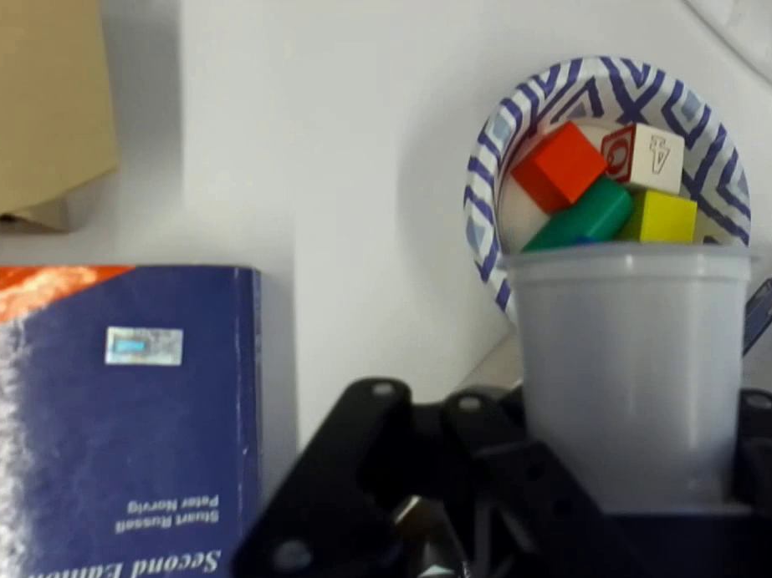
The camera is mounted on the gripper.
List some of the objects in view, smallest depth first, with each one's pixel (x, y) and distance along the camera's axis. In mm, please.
- white plastic container: [631, 352]; 114 mm
- red block: [561, 167]; 292 mm
- green block: [603, 210]; 296 mm
- white letter block: [639, 157]; 297 mm
- yellow block: [657, 216]; 306 mm
- patterned paper bowl: [607, 93]; 306 mm

